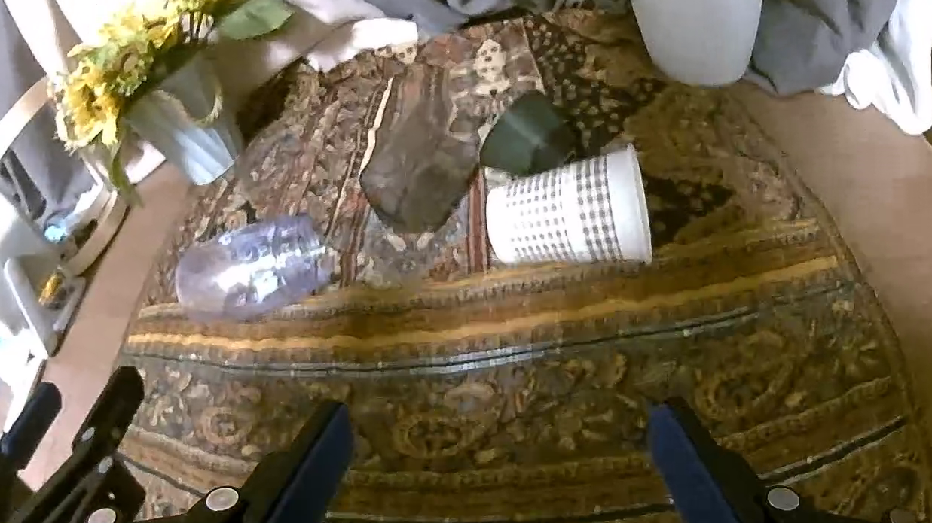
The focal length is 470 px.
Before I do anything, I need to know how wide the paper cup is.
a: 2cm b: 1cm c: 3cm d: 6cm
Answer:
d
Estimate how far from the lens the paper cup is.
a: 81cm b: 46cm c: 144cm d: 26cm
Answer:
d
